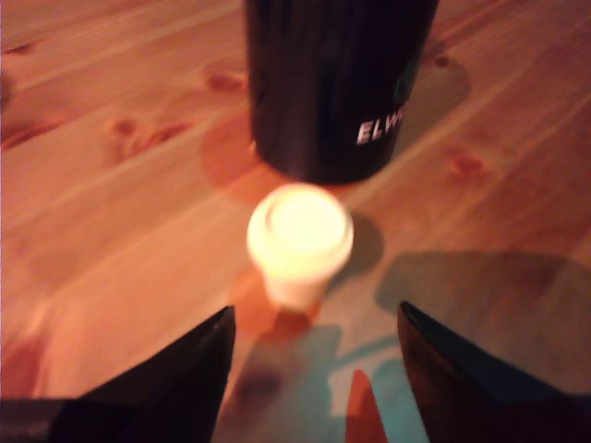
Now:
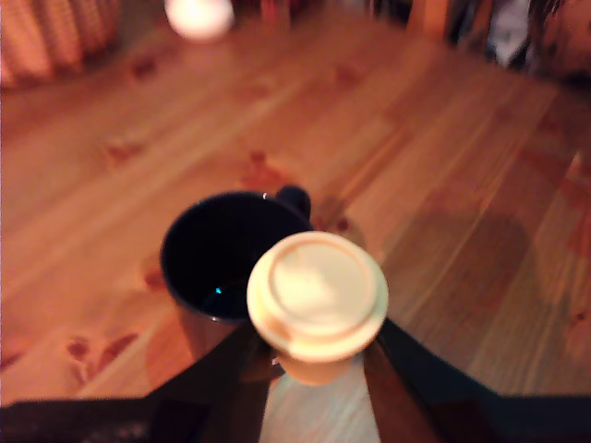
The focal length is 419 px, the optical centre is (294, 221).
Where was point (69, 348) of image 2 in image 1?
[115, 126]
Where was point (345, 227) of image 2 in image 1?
[446, 64]
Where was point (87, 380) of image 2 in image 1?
[129, 156]
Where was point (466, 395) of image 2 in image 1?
on the gripper
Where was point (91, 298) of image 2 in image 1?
[145, 89]
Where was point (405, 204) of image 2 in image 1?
[520, 52]
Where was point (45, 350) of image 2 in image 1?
[88, 124]
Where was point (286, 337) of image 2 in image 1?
moved
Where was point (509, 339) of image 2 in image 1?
out of view
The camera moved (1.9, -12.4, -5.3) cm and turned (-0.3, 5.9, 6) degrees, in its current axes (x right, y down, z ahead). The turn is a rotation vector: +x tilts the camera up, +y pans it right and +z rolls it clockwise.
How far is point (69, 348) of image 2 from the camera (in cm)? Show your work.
In image 1: (115, 126)
Lens distortion: small
Without the rotation = (115, 126) rotated by (0.3, -5.9, -6) degrees = (51, 141)
Disparity in y = 141 - 348 = -207 px
Pixels from centre = 141 - 221 = -80 px
Depth = (focal length × move down - pixels from centre × move ahead) / disparity = (419 × (-12.4) - (-80) × (-5.3)) / (-207) = (-5195.6 - 424) / (-207) = -5619.6 / (-207) = 27.1 cm
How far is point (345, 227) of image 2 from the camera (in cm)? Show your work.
In image 1: (446, 64)
Lens distortion: small
Without the rotation = (446, 64) rotated by (0.3, -5.9, -6) degrees = (382, 54)
Disparity in y = 54 - 227 = -173 px
Pixels from centre = 54 - 221 = -167 px
Depth = (focal length × move down - pixels from centre × move ahead) / disparity = (419 × (-12.4) - (-167) × (-5.3)) / (-173) = (-5195.6 - 885.1) / (-173) = -6080.7 / (-173) = 35.1 cm
